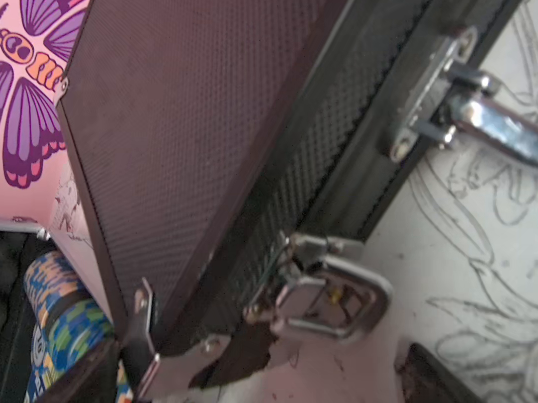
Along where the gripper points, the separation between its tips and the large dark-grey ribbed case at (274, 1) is 1.1 inches.
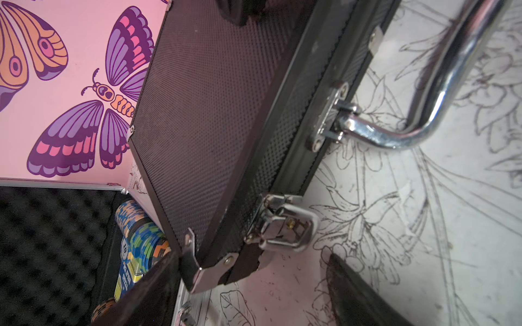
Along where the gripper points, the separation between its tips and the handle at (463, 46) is 1.3 inches.
